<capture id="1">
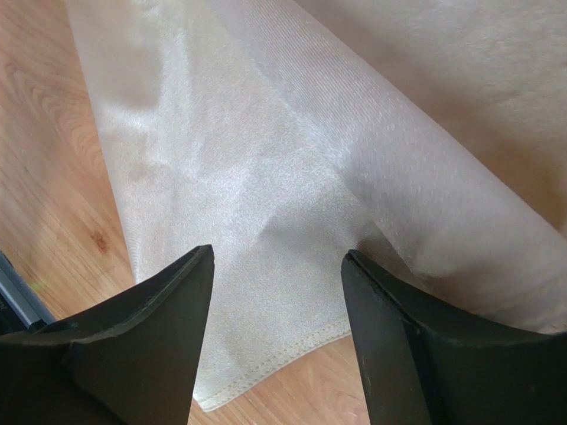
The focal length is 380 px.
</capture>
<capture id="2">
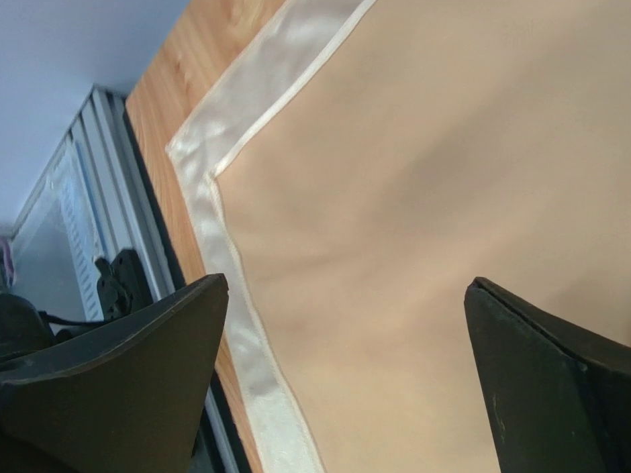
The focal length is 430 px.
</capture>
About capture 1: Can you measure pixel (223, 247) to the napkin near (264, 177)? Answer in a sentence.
That's roughly 1.7 in.
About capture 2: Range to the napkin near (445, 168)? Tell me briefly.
Roughly 9.1 in from the viewpoint.
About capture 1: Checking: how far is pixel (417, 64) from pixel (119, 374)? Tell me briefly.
4.6 in or so.
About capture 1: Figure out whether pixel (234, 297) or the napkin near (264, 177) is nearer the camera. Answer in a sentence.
It's the napkin near (264, 177).
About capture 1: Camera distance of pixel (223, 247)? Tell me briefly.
7.3 in from the camera.
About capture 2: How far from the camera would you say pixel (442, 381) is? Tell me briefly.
Roughly 8.8 in.
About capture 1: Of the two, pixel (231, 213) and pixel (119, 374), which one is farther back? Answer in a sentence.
I'd go with pixel (231, 213).
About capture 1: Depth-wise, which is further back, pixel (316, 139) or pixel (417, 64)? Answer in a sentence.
That would be pixel (316, 139).
